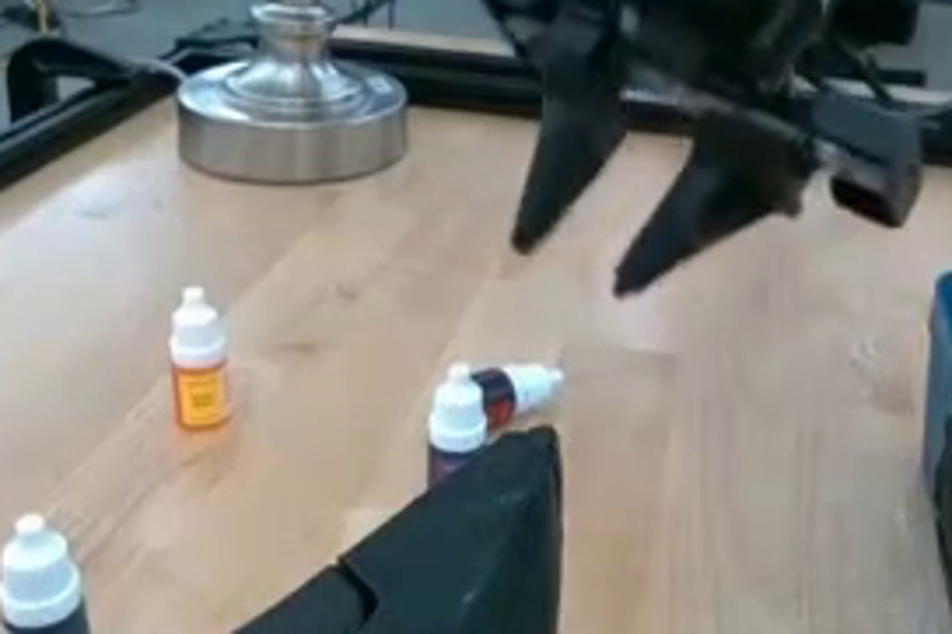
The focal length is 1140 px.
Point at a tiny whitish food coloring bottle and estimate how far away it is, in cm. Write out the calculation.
Location: (194, 345)
Opposite edges: (194, 288), (202, 428)
Size in pixels = √((202 - 194)² + (428 - 288)²) = 140 px
True size ≈ 4.9 cm
Distance = focal length × true size / size in pixels = 1140 × 4.9 / 140 = 39.9 cm
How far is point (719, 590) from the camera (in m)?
0.34
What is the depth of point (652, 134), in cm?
71.8
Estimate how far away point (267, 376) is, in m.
0.43
